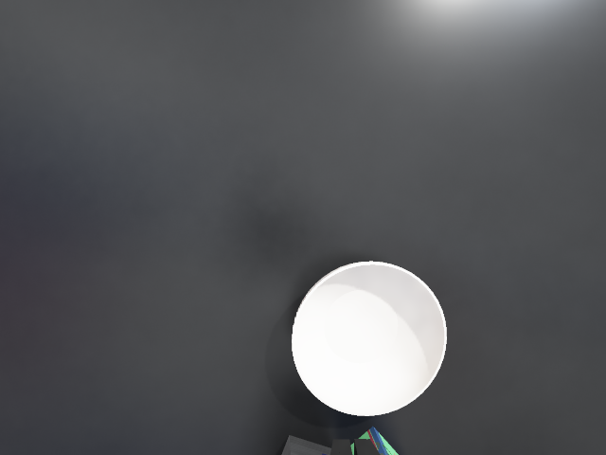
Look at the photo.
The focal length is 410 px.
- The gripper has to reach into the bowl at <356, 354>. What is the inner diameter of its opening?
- approximately 87 mm
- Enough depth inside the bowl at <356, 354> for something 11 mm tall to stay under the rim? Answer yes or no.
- yes
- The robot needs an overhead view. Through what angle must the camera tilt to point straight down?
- approximately 6 degrees
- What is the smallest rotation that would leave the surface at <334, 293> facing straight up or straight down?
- approximately 27 degrees
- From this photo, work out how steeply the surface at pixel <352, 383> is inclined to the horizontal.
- approximately 35 degrees
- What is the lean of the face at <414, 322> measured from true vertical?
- approximately 57 degrees
